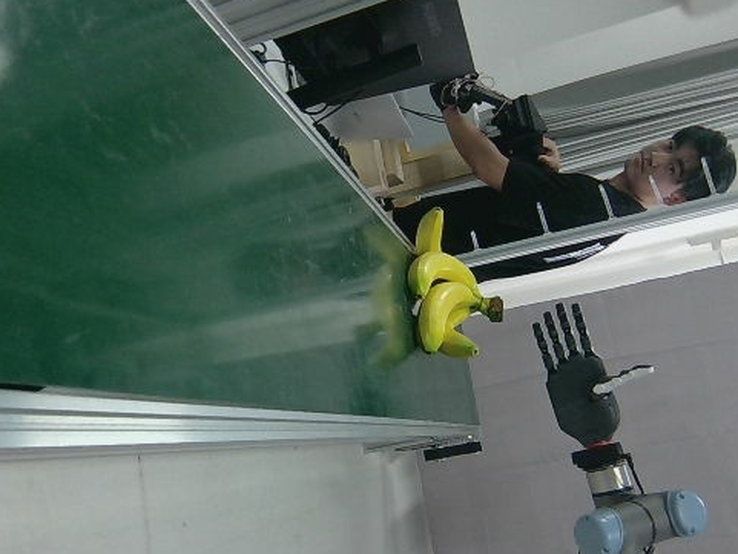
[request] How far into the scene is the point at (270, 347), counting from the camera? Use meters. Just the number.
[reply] 0.445
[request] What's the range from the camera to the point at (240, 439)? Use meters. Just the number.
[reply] 0.370
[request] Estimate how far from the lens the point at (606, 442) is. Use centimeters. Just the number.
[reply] 128.8
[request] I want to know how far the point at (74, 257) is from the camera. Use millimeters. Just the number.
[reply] 261
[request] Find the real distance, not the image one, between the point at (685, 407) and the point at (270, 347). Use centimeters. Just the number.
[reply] 139.5
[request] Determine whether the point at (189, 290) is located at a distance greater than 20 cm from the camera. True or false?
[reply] True.
